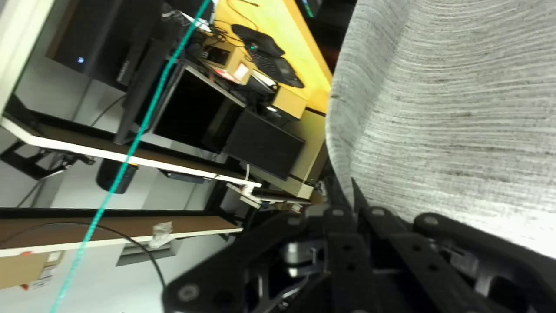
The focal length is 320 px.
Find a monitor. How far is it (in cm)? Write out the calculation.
Position in the image: (266, 143)
Endpoints: (232, 129), (295, 162)
Apparent span = sqrt((295 - 232)^2 + (162 - 129)^2) = 71 px
Physical span ≈ 56.6 cm
Depth = focal length * physical span / apparent span = 320 * 56.6 / 71 = 255.1 cm
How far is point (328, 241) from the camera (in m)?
0.10
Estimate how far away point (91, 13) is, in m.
1.13
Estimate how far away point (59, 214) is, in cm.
145.1
